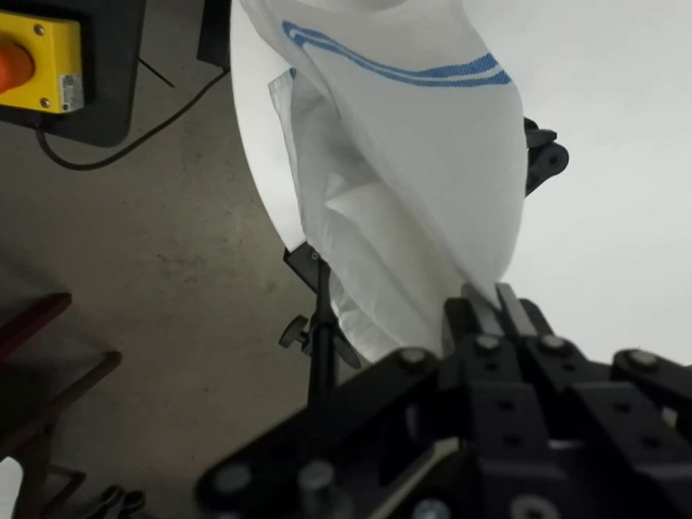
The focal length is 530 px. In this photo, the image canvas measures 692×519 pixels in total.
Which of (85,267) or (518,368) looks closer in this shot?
(518,368)

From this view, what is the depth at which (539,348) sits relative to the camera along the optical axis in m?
0.124

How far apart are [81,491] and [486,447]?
2.138 m

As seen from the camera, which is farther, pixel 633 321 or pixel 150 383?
pixel 150 383

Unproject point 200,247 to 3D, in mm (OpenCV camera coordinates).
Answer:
(-397, -33, 1495)

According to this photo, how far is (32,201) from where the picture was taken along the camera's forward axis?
1.438 m

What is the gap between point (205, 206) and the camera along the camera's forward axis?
4.742 feet

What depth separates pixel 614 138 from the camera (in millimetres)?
636

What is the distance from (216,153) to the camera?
4.548ft

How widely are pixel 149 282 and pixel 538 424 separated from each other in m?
1.562

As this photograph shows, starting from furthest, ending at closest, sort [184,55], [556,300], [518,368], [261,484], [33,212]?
[33,212], [184,55], [556,300], [518,368], [261,484]

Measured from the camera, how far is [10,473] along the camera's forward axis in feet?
3.980

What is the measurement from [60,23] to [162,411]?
1.485 meters

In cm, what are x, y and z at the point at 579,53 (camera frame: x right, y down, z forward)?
(26.6, -23.6, 58.6)

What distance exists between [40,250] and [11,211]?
11.9 centimetres

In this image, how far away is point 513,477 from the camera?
0.076 m

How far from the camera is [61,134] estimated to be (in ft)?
1.744

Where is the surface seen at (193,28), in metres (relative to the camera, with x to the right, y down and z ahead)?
(-0.349, -0.534, 1.257)

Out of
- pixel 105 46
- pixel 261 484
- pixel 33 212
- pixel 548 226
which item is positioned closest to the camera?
pixel 261 484

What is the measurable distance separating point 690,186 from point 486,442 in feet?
2.393

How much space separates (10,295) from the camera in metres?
1.543

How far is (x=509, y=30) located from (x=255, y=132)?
1.018 ft

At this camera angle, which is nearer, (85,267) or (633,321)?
(633,321)
